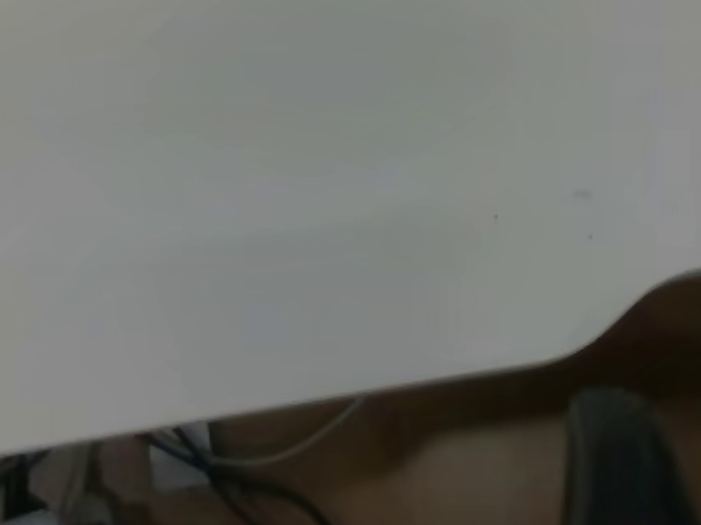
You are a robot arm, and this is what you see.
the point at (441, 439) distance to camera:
123.1 cm
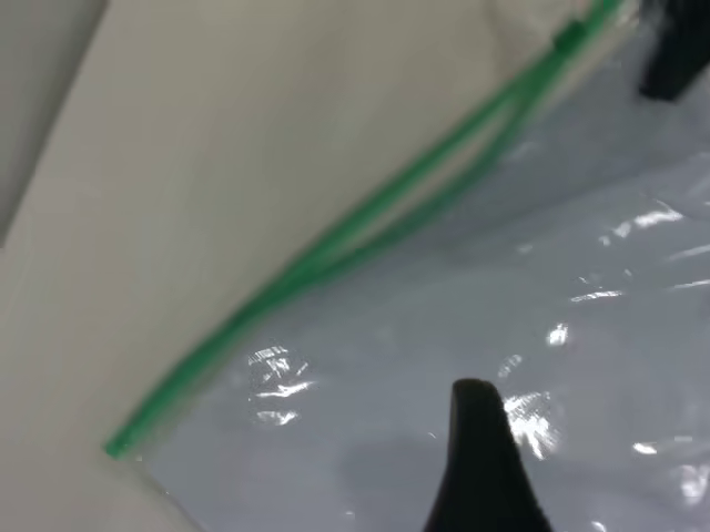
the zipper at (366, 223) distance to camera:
36.5 cm
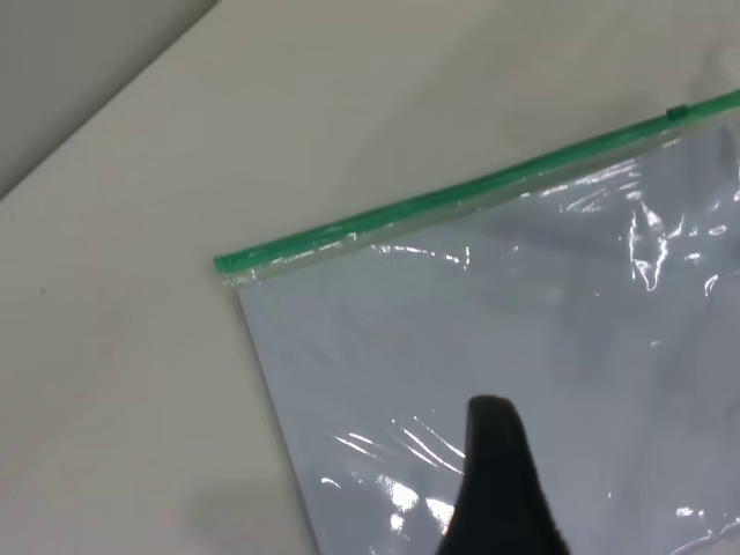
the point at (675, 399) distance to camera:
39.7 cm
